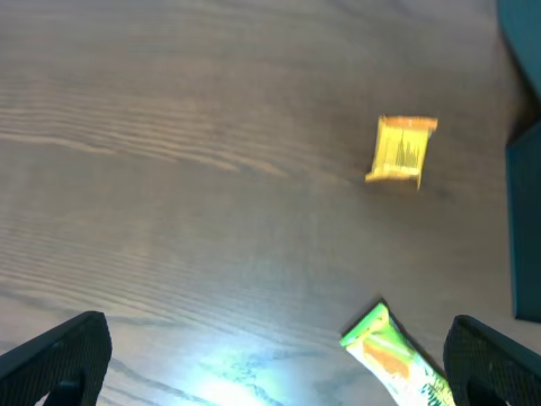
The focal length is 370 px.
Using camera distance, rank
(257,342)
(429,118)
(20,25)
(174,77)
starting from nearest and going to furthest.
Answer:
1. (257,342)
2. (429,118)
3. (174,77)
4. (20,25)

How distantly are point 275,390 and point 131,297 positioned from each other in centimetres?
18.7

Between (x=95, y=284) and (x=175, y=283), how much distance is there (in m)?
0.096

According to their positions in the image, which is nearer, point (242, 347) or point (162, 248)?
point (242, 347)

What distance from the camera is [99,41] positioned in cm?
50.1

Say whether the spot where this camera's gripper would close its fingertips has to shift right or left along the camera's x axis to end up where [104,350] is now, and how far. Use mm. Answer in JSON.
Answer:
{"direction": "left", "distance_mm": 43}

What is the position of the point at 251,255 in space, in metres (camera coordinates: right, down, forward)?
(-0.020, 0.058, 0.406)

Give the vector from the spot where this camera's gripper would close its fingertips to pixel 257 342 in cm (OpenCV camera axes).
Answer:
(-1.4, 11.2, 28.8)

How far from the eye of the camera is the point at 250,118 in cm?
44.5

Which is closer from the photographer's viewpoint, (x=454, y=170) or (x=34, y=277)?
(x=454, y=170)

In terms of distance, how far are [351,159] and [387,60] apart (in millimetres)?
135

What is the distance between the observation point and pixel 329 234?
15.76 inches

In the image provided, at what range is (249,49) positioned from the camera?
18.43 inches

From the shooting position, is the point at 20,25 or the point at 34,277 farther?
the point at 20,25

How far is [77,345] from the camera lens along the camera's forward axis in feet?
0.268

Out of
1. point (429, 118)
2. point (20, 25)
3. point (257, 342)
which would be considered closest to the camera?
point (257, 342)

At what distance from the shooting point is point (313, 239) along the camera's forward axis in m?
0.401

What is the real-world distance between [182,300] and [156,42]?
0.338 metres

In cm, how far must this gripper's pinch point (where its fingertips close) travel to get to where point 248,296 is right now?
30.9

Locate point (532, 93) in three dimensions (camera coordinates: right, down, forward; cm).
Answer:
(29.8, -12.5, 40.9)

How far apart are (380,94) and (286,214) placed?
7.15 inches

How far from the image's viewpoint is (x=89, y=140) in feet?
1.532

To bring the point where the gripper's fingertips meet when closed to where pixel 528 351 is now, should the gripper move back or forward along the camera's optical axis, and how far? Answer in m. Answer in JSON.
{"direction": "back", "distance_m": 0.024}

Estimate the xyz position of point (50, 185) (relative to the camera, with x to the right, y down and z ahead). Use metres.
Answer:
(-0.276, -0.022, 0.459)

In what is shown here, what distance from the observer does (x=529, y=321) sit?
13.28 inches

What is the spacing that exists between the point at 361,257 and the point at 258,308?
0.122 meters

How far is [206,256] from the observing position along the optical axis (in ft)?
1.352
